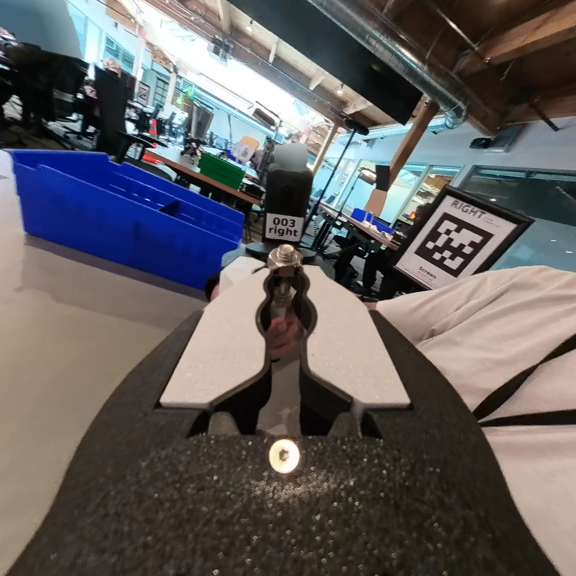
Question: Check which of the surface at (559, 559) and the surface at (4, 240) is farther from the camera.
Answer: the surface at (4, 240)

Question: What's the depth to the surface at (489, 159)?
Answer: 373.4 centimeters

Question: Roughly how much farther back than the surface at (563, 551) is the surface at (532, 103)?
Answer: 279.6 centimeters

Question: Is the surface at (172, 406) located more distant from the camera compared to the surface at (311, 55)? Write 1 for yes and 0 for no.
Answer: 0

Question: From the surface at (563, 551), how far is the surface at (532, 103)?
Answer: 469.3 centimeters

